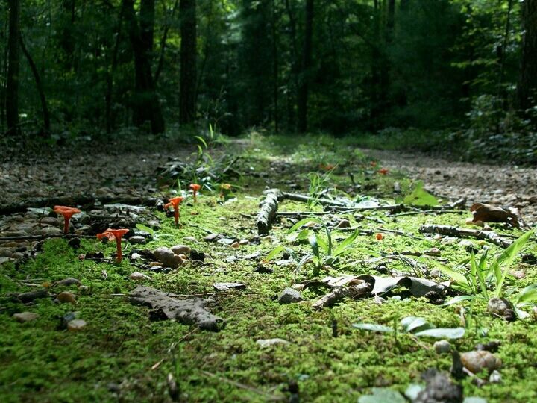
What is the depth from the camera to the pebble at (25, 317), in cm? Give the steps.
Edge pixels: (13, 318), (37, 315)
True size parallel to the image plane: about 1.9 cm
Apparent size = sqrt((37 - 13)^2 + (318 - 315)^2) = 24 px
Focal length: about 530 px
Depth = focal length * true size / apparent size = 530 * 1.9 / 24 = 42.0 cm
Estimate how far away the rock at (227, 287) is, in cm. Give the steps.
Edge pixels: (212, 286), (245, 285)
True size parallel to the image plane: about 3.2 cm
Apparent size = sqrt((245 - 212)^2 + (286 - 285)^2) = 33 px
Depth = focal length * true size / apparent size = 530 * 3.2 / 33 = 51.4 cm
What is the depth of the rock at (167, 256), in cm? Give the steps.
Edge pixels: (155, 249), (179, 266)
True size parallel to the image plane: about 3.2 cm
Apparent size = sqrt((179 - 155)^2 + (266 - 249)^2) = 29 px
Depth = focal length * true size / apparent size = 530 * 3.2 / 29 = 58.5 cm
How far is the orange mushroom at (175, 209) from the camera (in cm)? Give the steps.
Edge pixels: (181, 196), (176, 225)
True size parallel to the image plane: about 4.2 cm
Apparent size = sqrt((181 - 176)^2 + (225 - 196)^2) = 29 px
Depth = focal length * true size / apparent size = 530 * 4.2 / 29 = 76.8 cm
